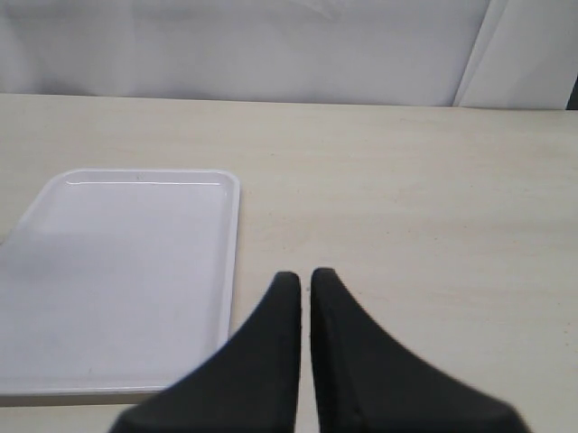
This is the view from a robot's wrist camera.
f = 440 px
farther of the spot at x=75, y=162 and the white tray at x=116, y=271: the spot at x=75, y=162
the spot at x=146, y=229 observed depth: 17.1 inches
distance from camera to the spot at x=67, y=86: 27.6 inches
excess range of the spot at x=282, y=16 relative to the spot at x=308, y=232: 7.1 inches
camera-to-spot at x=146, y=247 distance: 16.3 inches
